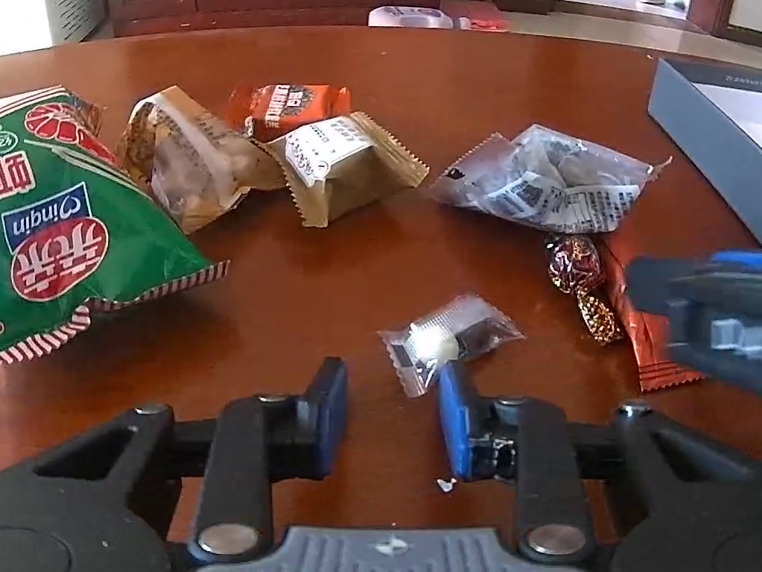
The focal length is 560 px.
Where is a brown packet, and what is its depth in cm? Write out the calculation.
Location: (340, 164)
Edge pixels: (330, 118), (367, 204)
Size in pixels = sqrt((367 - 330)^2 + (204 - 118)^2) = 94 px
True size ≈ 4.2 cm
Distance from the camera = focal length * true size / size in pixels = 560 * 4.2 / 94 = 25.0 cm
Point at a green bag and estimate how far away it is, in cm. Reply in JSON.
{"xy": [42, 235], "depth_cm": 15.9}
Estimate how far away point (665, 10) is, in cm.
264.0
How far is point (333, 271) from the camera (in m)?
0.22
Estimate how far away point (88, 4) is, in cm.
173.1
